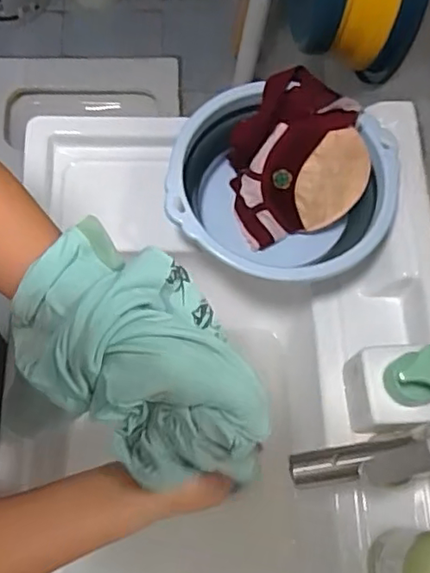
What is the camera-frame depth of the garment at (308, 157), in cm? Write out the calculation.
Edge pixels: (298, 65), (298, 233)
True size across the view ≈ 18.4 cm
Apparent size = 233 − 65 = 168 px
Focal length ≈ 580 px
Depth = focal length × true size / apparent size = 580 × 18.4 / 168 = 63.5 cm
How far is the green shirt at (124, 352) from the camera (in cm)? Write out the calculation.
Edge pixels: (29, 267), (254, 474)
True size across the view ≈ 20.6 cm
Apparent size = √((254 − 29)² + (474 − 267)²) = 306 px
Depth = focal length × true size / apparent size = 580 × 20.6 / 306 = 39.0 cm
